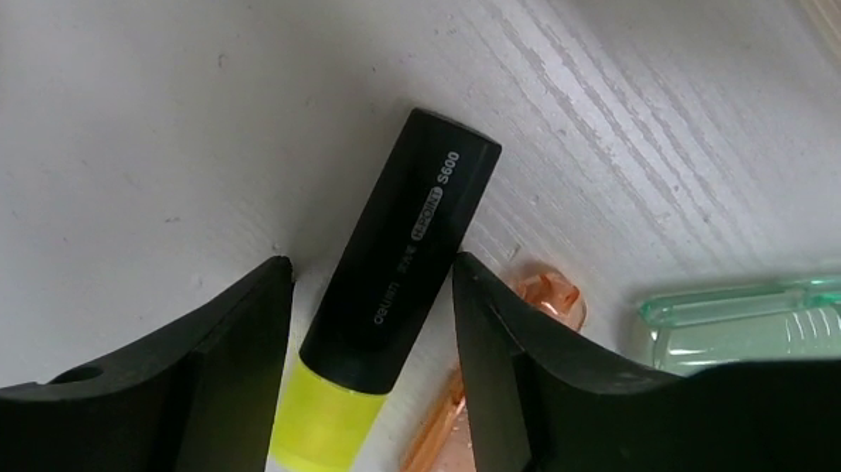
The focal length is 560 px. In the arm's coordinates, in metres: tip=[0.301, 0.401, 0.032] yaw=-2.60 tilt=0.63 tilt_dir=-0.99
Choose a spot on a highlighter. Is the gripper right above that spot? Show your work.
Highlighter: pixel (403, 225)
Going straight down, the gripper lands at: (372, 265)
Error right in the image ≈ 0.009 m
Error up in the image ≈ 0.015 m
Image right, in the arm's axes = (cos(yaw), sin(yaw)) = (cos(-2.60), sin(-2.60)) = (-0.857, -0.516)
Image up, in the arm's axes = (-sin(yaw), cos(yaw)) = (0.516, -0.857)
Move = error right × image right + error up × image up = 0.009 × (-0.857, -0.516) + 0.015 × (0.516, -0.857) = (0.000, -0.017) m
Target = tip + move = (0.301, 0.401) + (0.000, -0.017) = (0.301, 0.384) m
Distance to move = √(0.000² + (-0.017)²) = 0.017 m
Lined up (within 0.02 m)? 0.017 < 0.02, so yes
